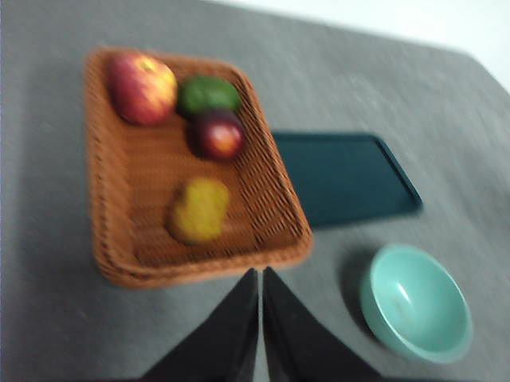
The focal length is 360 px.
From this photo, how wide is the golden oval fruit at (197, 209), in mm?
50
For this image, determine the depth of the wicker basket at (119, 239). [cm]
30.9
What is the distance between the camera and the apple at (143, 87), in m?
0.382
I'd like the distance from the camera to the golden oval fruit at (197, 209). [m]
0.334
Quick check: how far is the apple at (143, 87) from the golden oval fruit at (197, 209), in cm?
15.0
